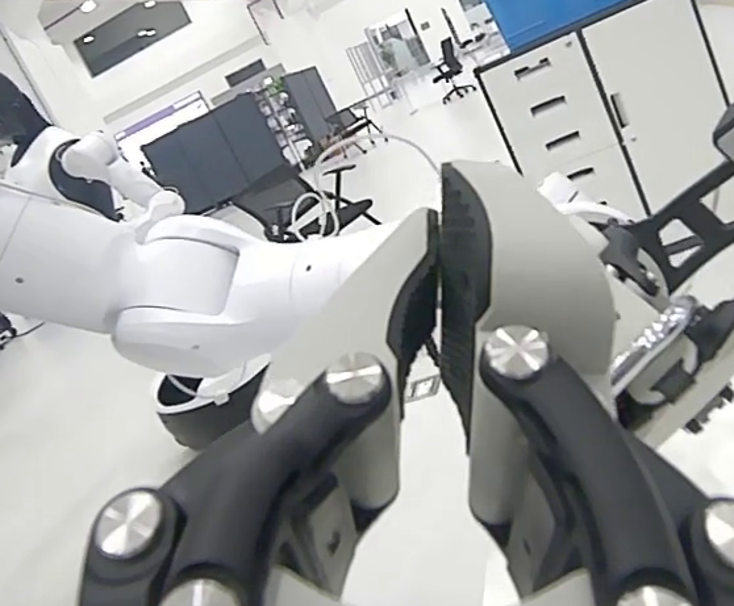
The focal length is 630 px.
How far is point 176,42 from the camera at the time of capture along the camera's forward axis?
655.2 centimetres

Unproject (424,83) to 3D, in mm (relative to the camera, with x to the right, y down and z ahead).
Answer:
(640, -2224, 6106)

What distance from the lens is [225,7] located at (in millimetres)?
6473

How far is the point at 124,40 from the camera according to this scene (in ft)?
21.613

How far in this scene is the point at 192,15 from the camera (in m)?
6.491

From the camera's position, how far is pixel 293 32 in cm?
665.9

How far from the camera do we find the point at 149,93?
6.684 m

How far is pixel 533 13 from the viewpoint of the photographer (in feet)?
6.770

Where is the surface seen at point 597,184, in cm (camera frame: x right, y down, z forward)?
(81.3, -40.6, 207.7)

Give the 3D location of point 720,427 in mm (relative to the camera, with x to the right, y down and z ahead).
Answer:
(280, 98, 488)

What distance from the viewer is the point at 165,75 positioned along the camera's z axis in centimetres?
663.0

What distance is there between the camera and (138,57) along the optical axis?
6.611 metres
